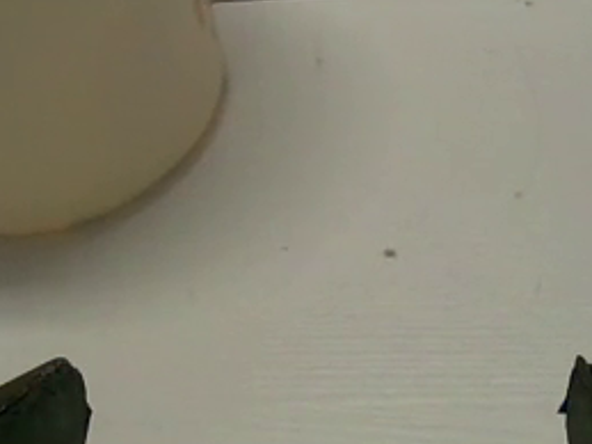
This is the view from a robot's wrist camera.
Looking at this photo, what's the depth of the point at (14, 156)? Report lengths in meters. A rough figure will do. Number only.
0.45

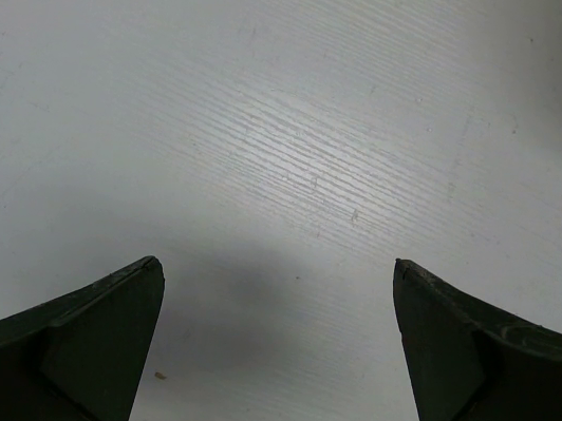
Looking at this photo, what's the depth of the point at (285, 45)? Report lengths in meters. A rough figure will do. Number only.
0.25

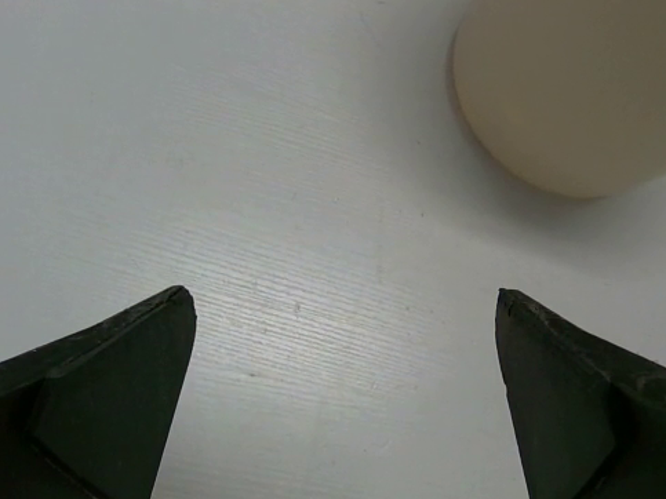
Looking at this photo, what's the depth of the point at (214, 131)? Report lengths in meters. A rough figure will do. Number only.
0.38

